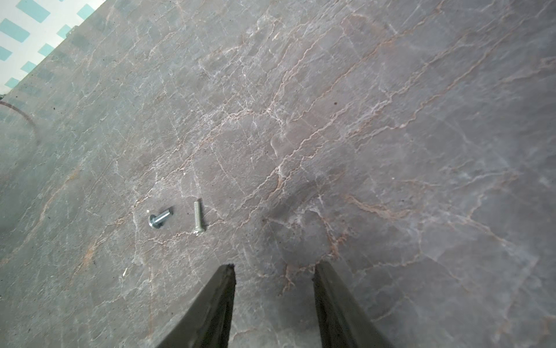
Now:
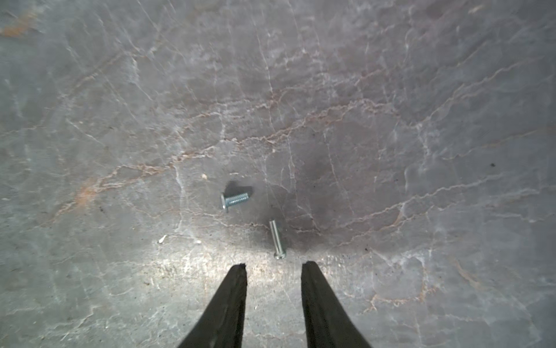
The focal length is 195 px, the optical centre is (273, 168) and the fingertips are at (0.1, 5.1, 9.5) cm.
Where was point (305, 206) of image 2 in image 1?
[209, 204]
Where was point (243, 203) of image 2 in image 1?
[170, 219]
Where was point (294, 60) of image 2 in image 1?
[188, 117]
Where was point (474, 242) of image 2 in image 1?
[358, 170]
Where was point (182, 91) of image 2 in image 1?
[136, 164]
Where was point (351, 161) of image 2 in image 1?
[232, 155]
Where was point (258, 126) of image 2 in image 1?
[174, 163]
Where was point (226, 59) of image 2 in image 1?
[155, 136]
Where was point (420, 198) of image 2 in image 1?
[290, 156]
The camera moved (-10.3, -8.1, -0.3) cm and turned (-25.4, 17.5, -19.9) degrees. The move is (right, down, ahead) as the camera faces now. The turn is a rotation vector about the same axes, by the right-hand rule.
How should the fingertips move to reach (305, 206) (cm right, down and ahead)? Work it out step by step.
In image 1: (209, 204)
Lens distortion: small
Without the rotation = (209, 204) rotated by (25.4, -17.5, 19.9) degrees = (134, 73)
Disparity in x = 134 - 305 = -171 px
Pixels from centre = 134 - 273 = -139 px
Depth = (focal length * move right - pixels from centre * move ahead) / disparity = (195 * (-10.3) - (-139) * (-0.3)) / (-171) = (-2008.5 - 41.7) / (-171) = -2050.2 / (-171) = 12.0 cm
Right of the camera: about 1.9 cm
Down from the camera: about 2.2 cm
From the fingertips = (right, down, depth) - fingertips = (1.9, 2.2, 12.0) - (0.1, 5.1, 9.5) = (1.8, -2.9, 2.5) cm
Would the fingertips close on that exact spot? no
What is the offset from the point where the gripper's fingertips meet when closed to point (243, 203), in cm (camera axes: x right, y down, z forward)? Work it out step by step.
In image 1: (170, 219)
Lens distortion: small
Without the rotation = (170, 219) rotated by (25.4, -17.5, 19.9) degrees = (73, 71)
Disparity in x = 73 - 243 = -170 px
Pixels from centre = 73 - 273 = -200 px
Depth = (focal length * move right - pixels from centre * move ahead) / disparity = (195 * (-10.3) - (-200) * (-0.3)) / (-170) = (-2008.5 - 60) / (-170) = -2068.5 / (-170) = 12.2 cm
Right of the camera: about -1.9 cm
Down from the camera: about 2.0 cm
From the fingertips = (right, down, depth) - fingertips = (-1.9, 2.0, 12.2) - (0.1, 5.1, 9.5) = (-2.0, -3.1, 2.7) cm
Would the fingertips close on that exact spot? no
